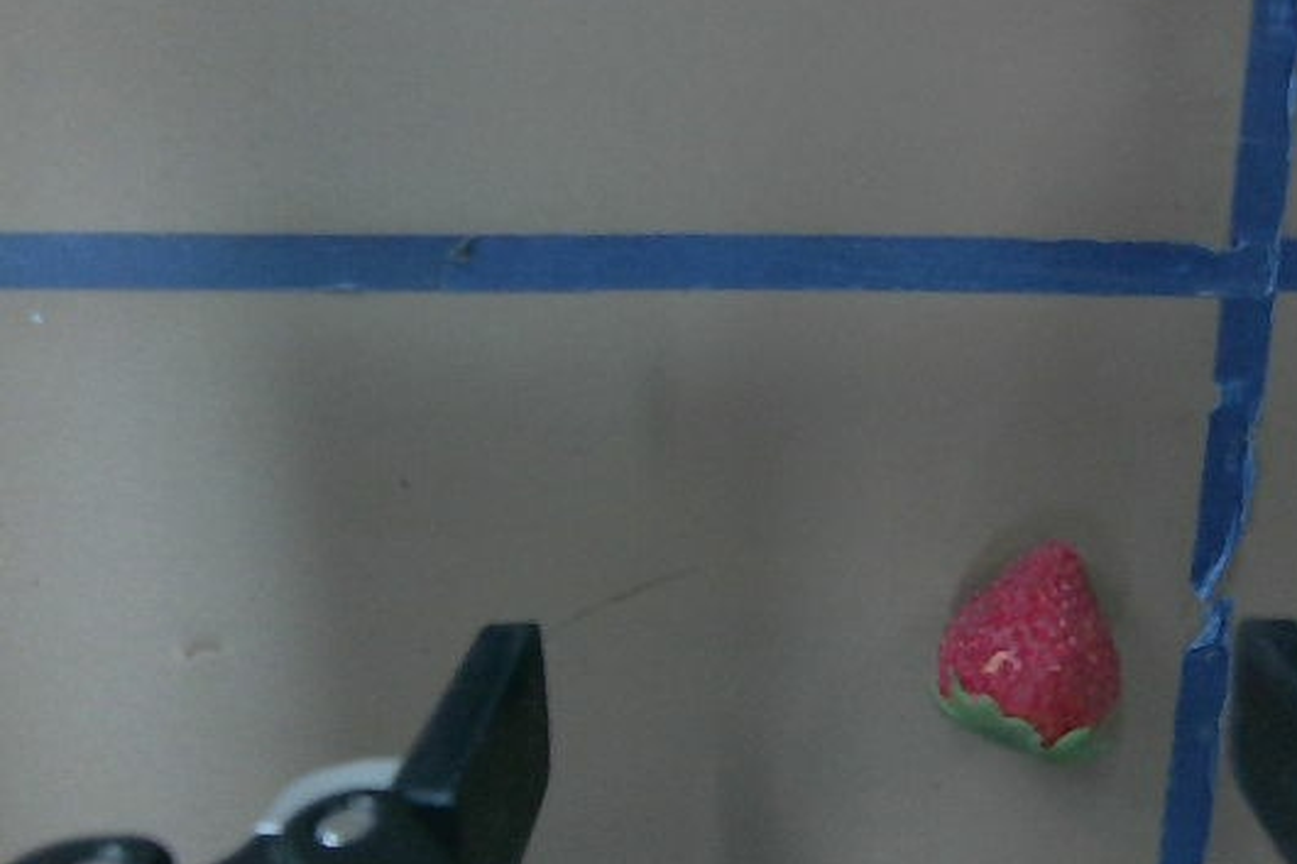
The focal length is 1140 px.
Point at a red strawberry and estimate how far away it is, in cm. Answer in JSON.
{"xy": [1031, 662], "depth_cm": 19.1}
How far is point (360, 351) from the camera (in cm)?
19.9
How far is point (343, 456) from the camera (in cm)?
20.3
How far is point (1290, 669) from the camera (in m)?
0.129
